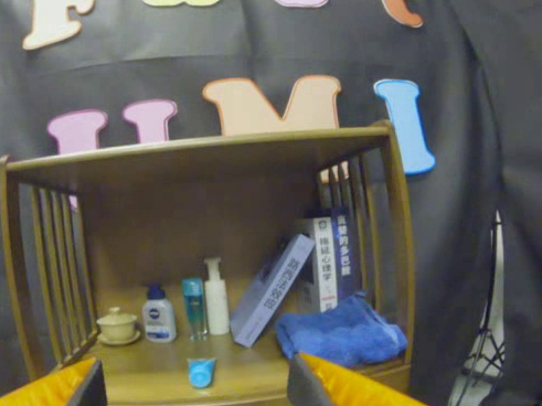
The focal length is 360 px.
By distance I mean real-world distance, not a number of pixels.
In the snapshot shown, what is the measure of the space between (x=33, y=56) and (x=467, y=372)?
203.3cm

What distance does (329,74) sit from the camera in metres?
0.939

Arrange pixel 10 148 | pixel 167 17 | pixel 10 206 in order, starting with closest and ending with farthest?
pixel 10 206 < pixel 10 148 < pixel 167 17

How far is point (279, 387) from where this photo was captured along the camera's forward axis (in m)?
0.447

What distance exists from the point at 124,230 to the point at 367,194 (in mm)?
518

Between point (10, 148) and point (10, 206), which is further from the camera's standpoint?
point (10, 148)

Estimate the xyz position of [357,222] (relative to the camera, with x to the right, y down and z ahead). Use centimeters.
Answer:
(16.2, 3.9, 66.1)

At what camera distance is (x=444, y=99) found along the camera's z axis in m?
1.051

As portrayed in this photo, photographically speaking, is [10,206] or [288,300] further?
[288,300]

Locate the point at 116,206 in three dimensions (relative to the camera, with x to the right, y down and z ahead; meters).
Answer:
(-0.343, 0.007, 0.755)

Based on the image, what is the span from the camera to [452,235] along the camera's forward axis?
3.297 feet

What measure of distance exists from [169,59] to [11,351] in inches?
36.24

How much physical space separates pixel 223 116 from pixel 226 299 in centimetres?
49.0

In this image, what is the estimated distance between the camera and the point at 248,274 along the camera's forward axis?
0.800 metres

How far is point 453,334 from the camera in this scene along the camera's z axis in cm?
106.8

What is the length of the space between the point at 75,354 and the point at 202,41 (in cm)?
88.8

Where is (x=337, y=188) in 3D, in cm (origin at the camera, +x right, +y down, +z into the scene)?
(14.4, -3.7, 77.0)

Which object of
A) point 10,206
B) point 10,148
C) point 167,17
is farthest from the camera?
point 167,17

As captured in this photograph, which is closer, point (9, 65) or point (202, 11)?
point (9, 65)

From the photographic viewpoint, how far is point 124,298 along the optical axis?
73.4 cm

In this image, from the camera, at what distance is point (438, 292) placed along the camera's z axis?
3.328ft

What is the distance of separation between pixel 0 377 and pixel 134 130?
78.2 centimetres

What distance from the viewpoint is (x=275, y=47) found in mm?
904
